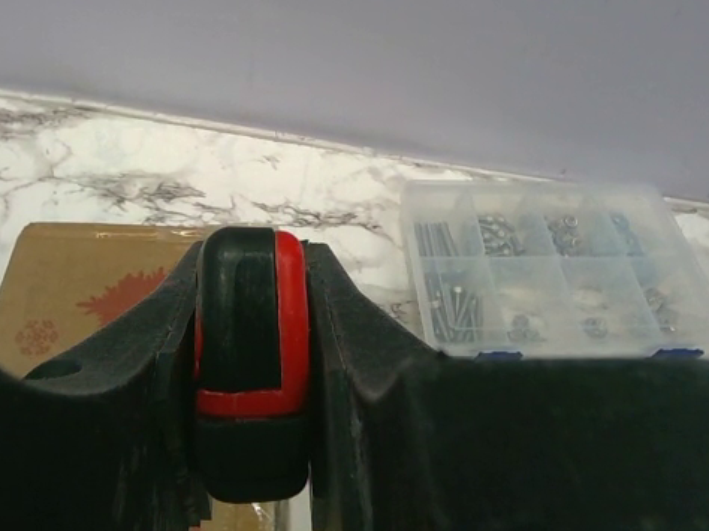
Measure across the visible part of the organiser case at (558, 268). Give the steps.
True size ~ 20.7 cm
Edges: (409, 268), (702, 268)
Size in the image = 702 - 409 = 293 px
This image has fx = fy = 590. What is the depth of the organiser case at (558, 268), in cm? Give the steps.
Depth = focal length * true size / size in the image = 590 * 20.7 / 293 = 41.7 cm
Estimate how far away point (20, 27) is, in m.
0.492
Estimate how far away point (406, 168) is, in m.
0.509
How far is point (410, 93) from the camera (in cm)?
47.6
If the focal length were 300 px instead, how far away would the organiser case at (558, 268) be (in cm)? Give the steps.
Depth = focal length * true size / size in the image = 300 * 20.7 / 293 = 21.2 cm
